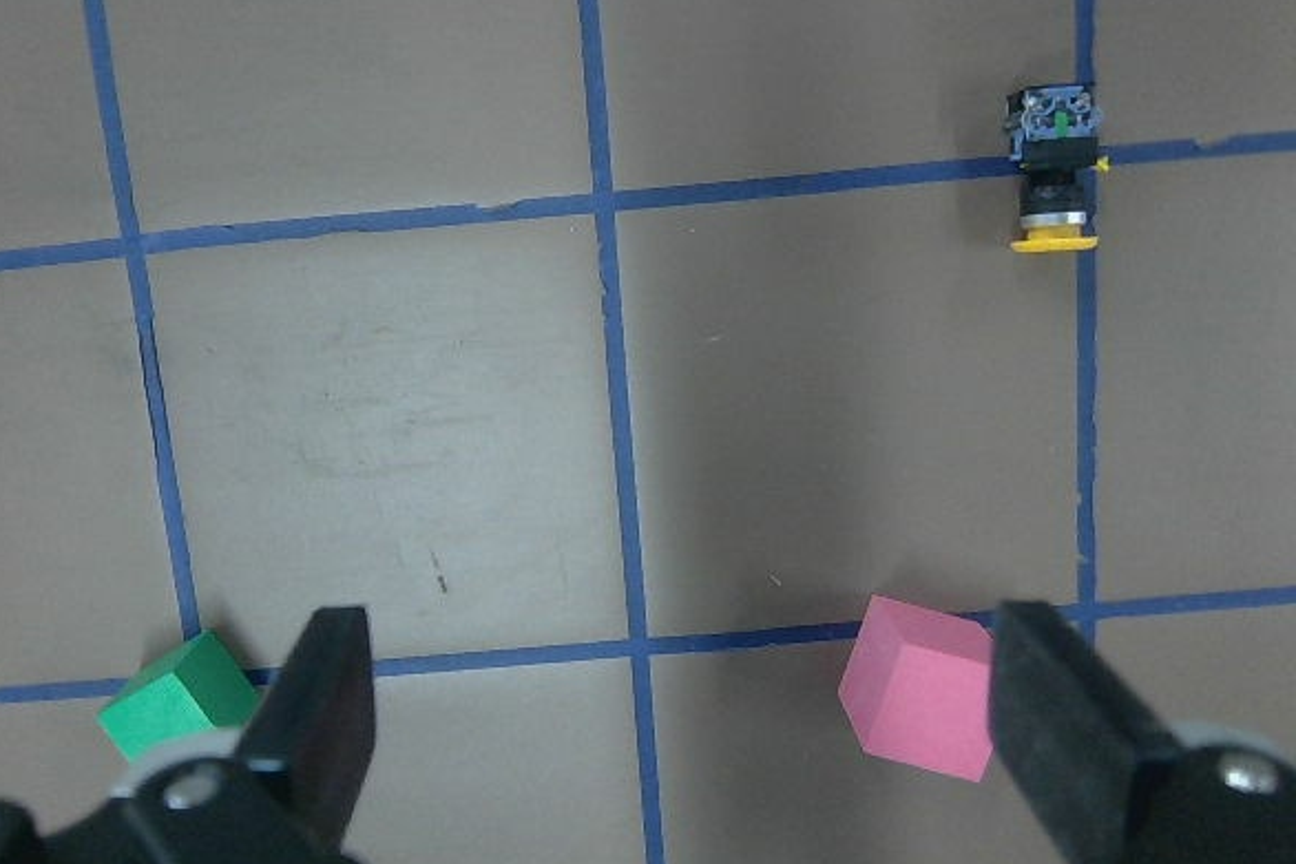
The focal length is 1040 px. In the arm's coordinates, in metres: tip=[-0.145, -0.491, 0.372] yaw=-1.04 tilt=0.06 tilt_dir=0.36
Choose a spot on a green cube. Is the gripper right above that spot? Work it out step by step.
Green cube: pixel (193, 690)
Where the gripper would land: (638, 339)
Offset right in the picture ≈ -0.224 m
Offset up in the picture ≈ -0.170 m
Picture right, in the arm's axes = (cos(yaw), sin(yaw)) = (cos(-1.04), sin(-1.04)) = (0.506, -0.862)
Picture up, in the arm's axes = (-sin(yaw), cos(yaw)) = (0.862, 0.506)
Move = offset right * picture right + offset up * picture up = -0.224 * (0.506, -0.862) + (-0.170) * (0.862, 0.506) = (-0.260, 0.107) m
Target = tip + move = (-0.145, -0.491) + (-0.260, 0.107) = (-0.405, -0.384) m
Distance to move = sqrt((-0.260)^2 + 0.107^2) = 0.281 m
Lined up (within 0.02 m)? 0.281 >= 0.02, so no
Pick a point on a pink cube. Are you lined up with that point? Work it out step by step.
Pink cube: pixel (914, 683)
Where the gripper would land: (638, 339)
Offset right in the picture ≈ 0.128 m
Offset up in the picture ≈ -0.159 m
Picture right, in the arm's axes = (cos(yaw), sin(yaw)) = (cos(-1.04), sin(-1.04)) = (0.506, -0.862)
Picture up, in the arm's axes = (-sin(yaw), cos(yaw)) = (0.862, 0.506)
Move = offset right * picture right + offset up * picture up = 0.128 * (0.506, -0.862) + (-0.159) * (0.862, 0.506) = (-0.072, -0.191) m
Target = tip + move = (-0.145, -0.491) + (-0.072, -0.191) = (-0.217, -0.682) m
Distance to move = sqrt((-0.072)^2 + (-0.191)^2) = 0.204 m
Lined up (within 0.02 m)? 0.204 >= 0.02, so no
